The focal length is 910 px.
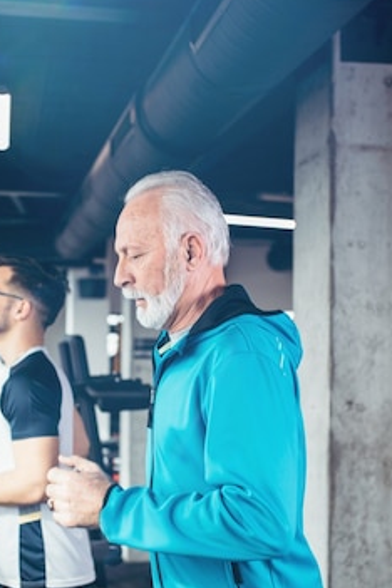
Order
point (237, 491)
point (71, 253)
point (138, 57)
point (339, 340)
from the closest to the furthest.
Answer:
point (237, 491) → point (339, 340) → point (138, 57) → point (71, 253)

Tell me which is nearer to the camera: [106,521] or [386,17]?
[106,521]

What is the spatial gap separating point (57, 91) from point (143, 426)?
3.17 m

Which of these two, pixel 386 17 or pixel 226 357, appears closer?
pixel 226 357

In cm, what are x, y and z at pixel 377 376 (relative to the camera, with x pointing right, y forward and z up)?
(66, 333, -30)

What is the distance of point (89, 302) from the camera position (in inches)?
608

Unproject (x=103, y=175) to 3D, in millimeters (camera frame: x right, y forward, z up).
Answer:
(-654, 6435, 833)

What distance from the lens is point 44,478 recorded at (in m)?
2.66

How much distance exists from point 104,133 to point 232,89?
15.9 ft

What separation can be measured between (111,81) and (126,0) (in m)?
2.09

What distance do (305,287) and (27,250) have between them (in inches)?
446

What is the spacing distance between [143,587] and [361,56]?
517 centimetres

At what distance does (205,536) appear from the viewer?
4.91ft

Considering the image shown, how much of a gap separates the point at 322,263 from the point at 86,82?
3488mm

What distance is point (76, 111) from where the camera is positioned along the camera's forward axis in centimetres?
724

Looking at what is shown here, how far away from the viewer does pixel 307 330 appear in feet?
11.6

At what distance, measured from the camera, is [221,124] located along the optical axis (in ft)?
12.6

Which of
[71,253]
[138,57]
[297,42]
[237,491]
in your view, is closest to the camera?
[237,491]

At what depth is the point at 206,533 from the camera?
4.90 ft

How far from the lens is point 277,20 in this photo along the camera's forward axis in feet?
8.60

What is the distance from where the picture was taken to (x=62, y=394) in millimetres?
2796

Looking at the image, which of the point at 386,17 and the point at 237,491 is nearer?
the point at 237,491

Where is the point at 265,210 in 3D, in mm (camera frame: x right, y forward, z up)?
(725, 9625, 872)
